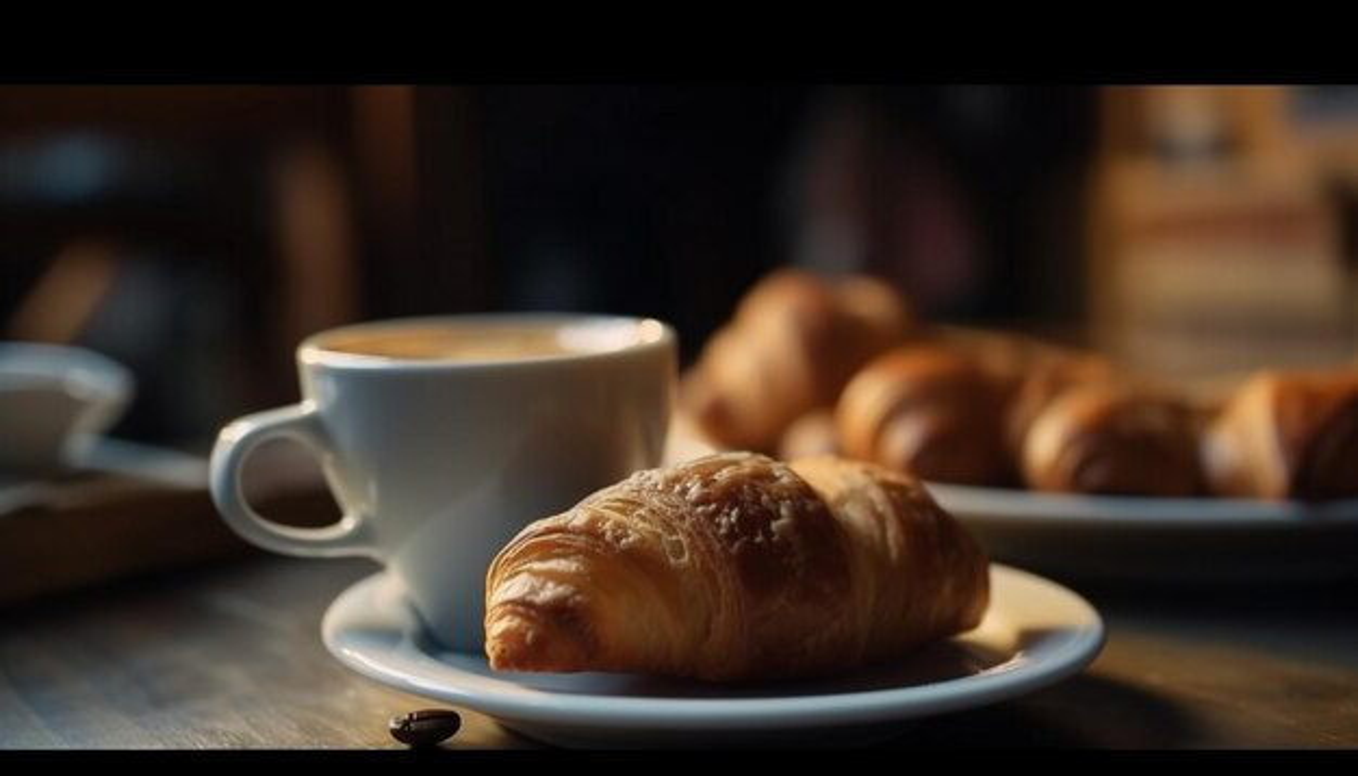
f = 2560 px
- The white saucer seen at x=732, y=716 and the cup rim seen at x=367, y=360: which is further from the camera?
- The cup rim
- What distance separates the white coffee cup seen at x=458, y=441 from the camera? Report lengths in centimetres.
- 57.0cm
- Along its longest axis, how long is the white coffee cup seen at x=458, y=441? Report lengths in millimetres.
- 107mm
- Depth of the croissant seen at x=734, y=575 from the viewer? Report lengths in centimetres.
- 51.8cm
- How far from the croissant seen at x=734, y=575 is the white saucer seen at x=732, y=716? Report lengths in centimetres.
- 4.0cm
